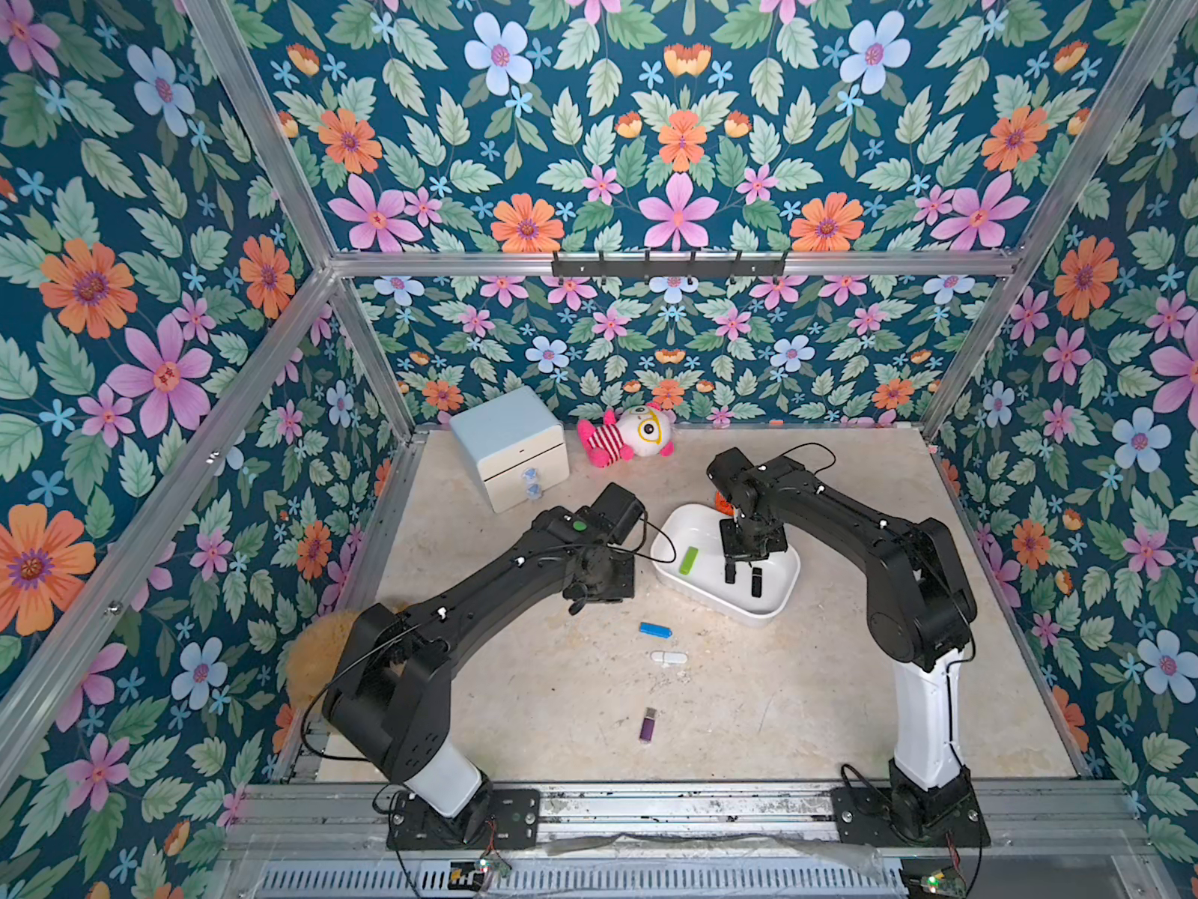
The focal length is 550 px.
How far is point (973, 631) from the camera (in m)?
0.565
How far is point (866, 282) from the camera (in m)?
1.002
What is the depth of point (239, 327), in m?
0.778
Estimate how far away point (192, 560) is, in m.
0.699
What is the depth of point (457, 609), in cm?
48.9
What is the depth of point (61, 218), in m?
0.541
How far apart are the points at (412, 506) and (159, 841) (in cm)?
59.3
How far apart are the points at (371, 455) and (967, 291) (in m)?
1.211
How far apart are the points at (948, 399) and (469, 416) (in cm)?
99.9
